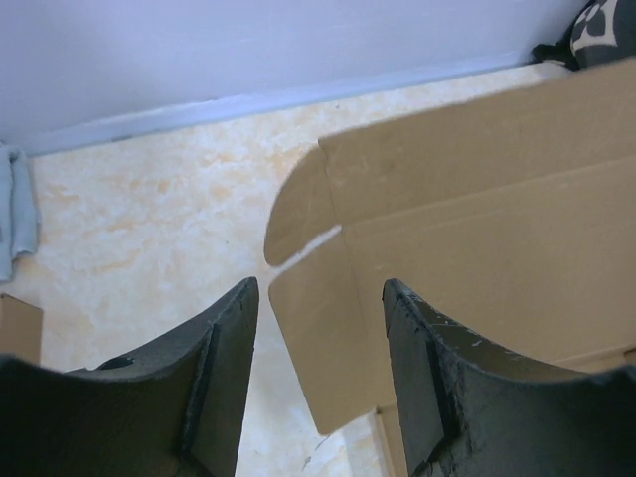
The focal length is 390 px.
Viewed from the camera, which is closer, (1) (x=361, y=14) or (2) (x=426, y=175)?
(2) (x=426, y=175)

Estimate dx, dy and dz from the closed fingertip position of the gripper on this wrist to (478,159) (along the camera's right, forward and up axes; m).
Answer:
(0.093, 0.084, 0.067)

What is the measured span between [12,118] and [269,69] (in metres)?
0.336

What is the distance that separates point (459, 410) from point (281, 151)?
479 millimetres

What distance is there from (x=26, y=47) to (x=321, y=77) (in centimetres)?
35.0

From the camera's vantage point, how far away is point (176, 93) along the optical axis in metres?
0.523

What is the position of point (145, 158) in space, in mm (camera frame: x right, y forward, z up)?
(-235, 511, 107)

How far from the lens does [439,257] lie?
25.8cm

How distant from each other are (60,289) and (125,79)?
0.268 m

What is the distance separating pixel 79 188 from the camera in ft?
1.605

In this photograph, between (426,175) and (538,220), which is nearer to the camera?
(426,175)

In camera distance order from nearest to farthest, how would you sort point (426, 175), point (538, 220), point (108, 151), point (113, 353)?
point (426, 175)
point (538, 220)
point (113, 353)
point (108, 151)

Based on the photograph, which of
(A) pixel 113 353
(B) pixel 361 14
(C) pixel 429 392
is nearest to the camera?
(C) pixel 429 392

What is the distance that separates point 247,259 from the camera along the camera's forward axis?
0.449m

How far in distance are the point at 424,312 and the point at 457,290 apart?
173 mm

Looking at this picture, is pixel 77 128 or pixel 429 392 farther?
pixel 77 128

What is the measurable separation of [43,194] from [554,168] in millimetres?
555

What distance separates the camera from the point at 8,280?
42.6cm

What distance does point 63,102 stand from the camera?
0.490 metres

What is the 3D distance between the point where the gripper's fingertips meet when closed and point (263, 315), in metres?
0.287

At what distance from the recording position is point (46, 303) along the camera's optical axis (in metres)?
0.424

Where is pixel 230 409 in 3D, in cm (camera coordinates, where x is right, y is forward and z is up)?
(-2.5, 10.5, -4.6)

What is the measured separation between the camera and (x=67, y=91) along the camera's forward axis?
0.478m

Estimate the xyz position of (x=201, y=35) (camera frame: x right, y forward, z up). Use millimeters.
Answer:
(-145, 456, 242)

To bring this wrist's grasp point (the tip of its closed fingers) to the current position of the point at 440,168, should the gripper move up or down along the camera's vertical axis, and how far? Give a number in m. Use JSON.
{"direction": "up", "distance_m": 0.061}

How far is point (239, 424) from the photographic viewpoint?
0.119 m

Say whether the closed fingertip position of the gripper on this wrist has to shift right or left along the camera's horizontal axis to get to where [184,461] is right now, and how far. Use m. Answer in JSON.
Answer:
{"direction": "left", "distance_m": 0.027}
